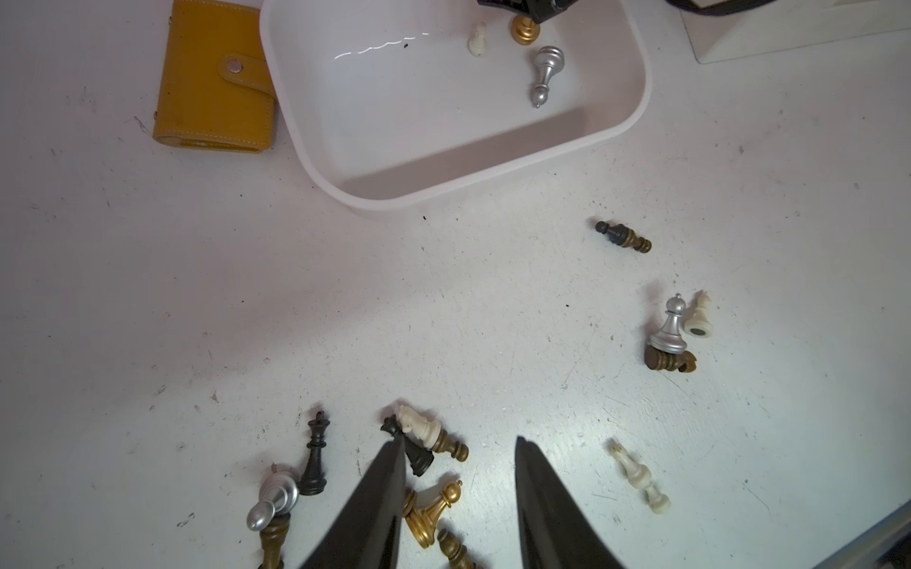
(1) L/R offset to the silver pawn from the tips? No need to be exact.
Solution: right: 8 centimeters
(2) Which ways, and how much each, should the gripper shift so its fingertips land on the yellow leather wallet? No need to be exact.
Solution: left: 18 centimeters, up: 11 centimeters and forward: 21 centimeters
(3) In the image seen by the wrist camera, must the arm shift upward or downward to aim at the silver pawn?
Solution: up
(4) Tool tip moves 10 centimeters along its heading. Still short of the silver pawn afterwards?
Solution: yes
